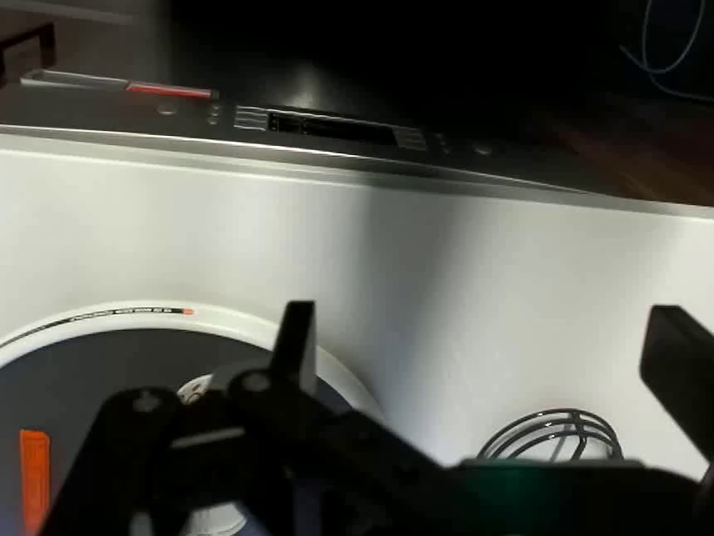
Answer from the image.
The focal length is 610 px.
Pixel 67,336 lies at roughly 19.9 in from the camera.
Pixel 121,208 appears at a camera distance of 19.2 in.
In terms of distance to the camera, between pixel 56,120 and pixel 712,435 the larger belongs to pixel 56,120.
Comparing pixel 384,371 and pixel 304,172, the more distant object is pixel 384,371.
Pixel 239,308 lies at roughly 21.2 in from the camera.
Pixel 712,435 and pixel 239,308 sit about 17.6 in from each other.
